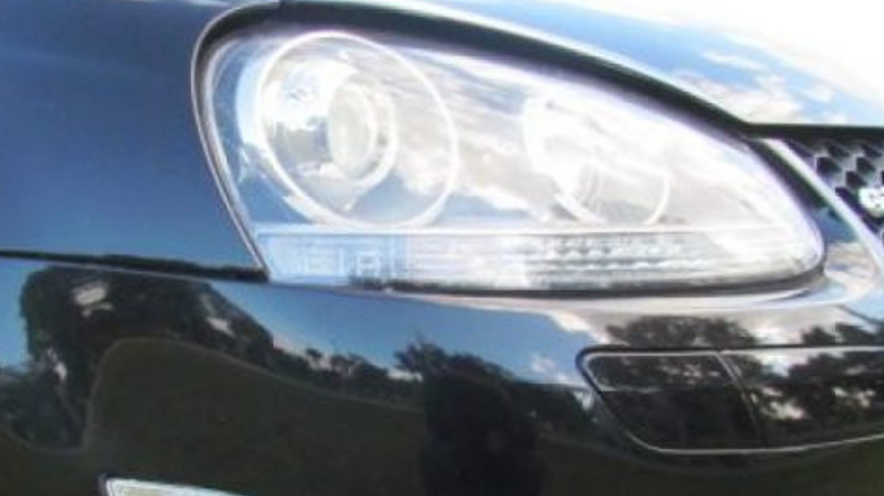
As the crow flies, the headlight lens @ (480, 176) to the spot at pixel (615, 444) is 24 centimetres.
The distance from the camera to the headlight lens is 130 centimetres.
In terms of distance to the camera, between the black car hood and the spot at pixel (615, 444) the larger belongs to the black car hood.
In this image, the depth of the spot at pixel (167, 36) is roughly 133 centimetres.
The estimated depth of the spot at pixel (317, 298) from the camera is 125 centimetres.
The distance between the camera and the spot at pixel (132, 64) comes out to 133 centimetres.
